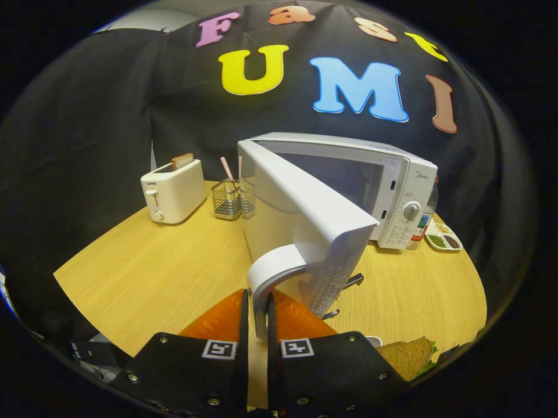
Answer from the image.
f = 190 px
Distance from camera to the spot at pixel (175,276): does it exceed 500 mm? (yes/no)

No.

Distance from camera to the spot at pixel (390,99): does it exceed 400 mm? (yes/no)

Yes.

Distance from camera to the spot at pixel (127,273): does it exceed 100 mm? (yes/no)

Yes.

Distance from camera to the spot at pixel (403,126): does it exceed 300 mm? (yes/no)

Yes.

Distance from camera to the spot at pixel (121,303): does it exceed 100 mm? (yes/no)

Yes.

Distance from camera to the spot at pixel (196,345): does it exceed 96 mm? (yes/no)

No.

